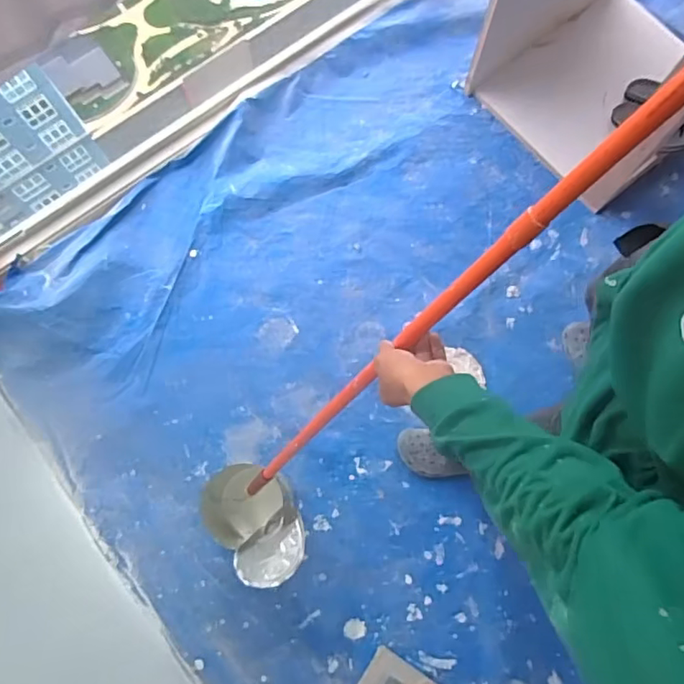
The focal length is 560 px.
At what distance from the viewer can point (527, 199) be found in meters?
1.449

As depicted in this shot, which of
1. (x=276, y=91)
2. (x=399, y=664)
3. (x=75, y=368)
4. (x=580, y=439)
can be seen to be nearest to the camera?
(x=580, y=439)

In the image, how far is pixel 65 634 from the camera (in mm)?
1160

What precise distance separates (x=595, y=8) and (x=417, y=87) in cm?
57.5

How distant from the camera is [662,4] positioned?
1.616 m

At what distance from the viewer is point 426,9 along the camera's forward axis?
5.222 ft

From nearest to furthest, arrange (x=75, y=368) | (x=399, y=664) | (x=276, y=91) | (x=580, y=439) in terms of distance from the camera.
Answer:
(x=580, y=439), (x=399, y=664), (x=75, y=368), (x=276, y=91)

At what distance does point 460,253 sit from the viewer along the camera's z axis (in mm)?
1424

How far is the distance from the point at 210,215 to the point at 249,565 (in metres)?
0.876

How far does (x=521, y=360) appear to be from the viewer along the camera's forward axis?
137.2 cm

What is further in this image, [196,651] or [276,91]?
[276,91]

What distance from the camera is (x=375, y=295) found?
1.400m

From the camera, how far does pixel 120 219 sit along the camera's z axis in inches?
57.65

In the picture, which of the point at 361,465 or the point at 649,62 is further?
the point at 649,62

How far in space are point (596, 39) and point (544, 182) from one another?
1.584ft

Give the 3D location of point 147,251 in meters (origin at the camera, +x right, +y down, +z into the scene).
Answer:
(-0.505, -0.236, 1.453)

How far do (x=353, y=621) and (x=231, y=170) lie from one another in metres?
1.142

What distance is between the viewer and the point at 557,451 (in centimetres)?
43.9

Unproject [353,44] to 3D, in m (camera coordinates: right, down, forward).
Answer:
(0.033, -0.830, 1.563)

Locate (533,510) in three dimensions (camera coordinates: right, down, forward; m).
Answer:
(0.140, 0.123, 0.408)

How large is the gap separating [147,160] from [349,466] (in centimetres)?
96.7

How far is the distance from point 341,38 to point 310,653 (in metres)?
1.552

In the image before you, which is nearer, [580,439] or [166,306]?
[580,439]
